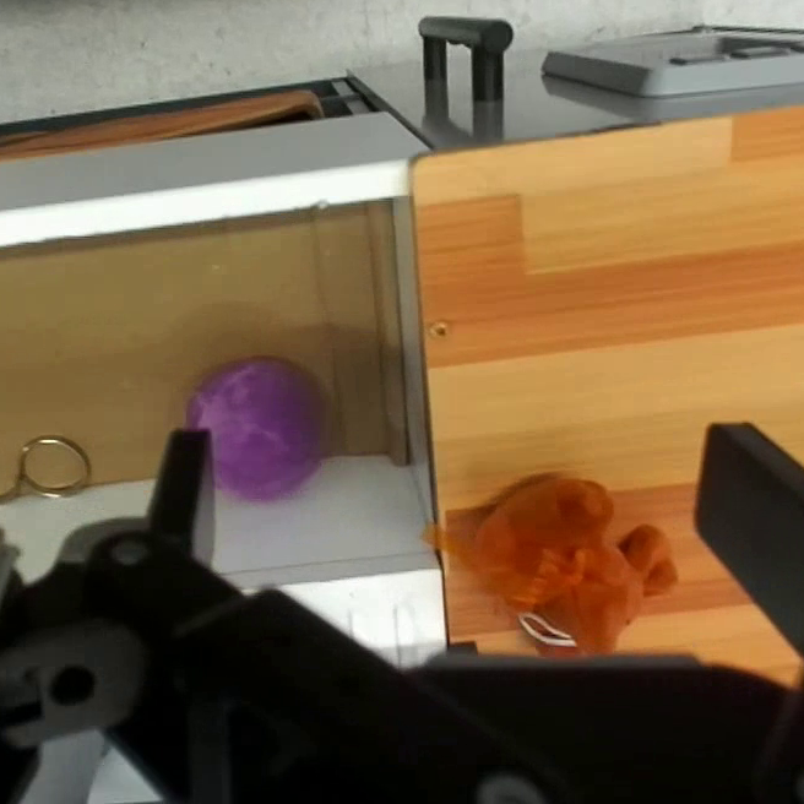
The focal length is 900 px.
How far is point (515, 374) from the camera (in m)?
0.33
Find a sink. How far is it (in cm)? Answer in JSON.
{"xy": [6, 228], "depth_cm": 32.7}
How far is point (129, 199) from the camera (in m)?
0.32
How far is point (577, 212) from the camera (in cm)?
31.1
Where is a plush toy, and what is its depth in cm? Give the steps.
Pixel: (557, 560)
Edges: (495, 495), (633, 620)
Size in the image = sqrt((633 - 495)^2 + (620 - 495)^2) = 186 px
Real size ≈ 6.6 cm
Depth = focal length * real size / size in the image = 900 * 6.6 / 186 = 31.9 cm
